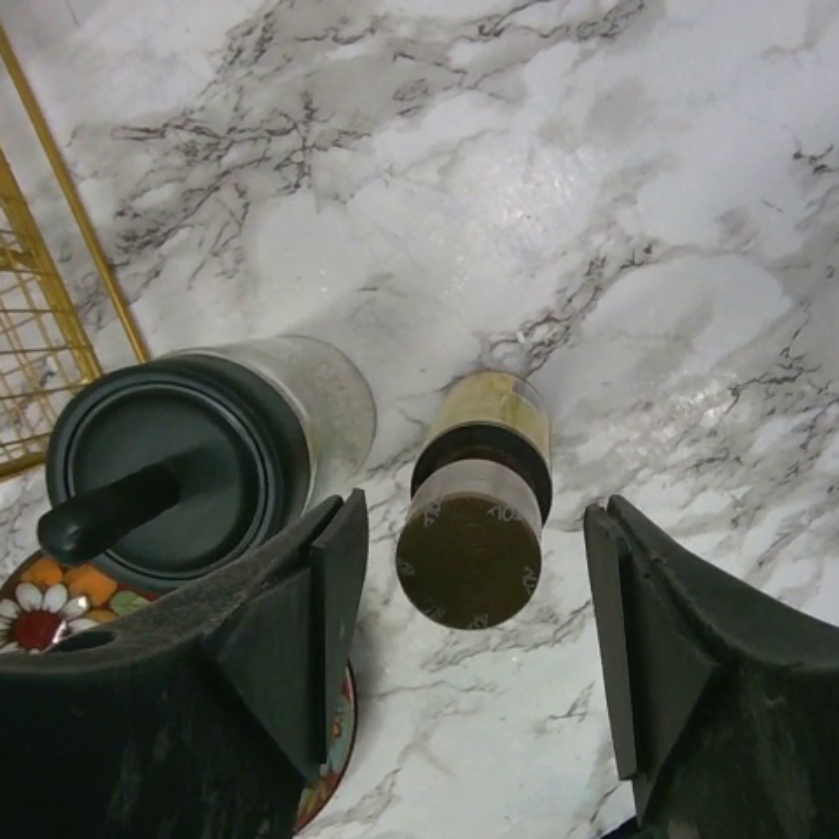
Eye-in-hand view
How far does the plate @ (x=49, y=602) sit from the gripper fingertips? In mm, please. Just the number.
236
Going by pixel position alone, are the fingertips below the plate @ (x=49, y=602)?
no
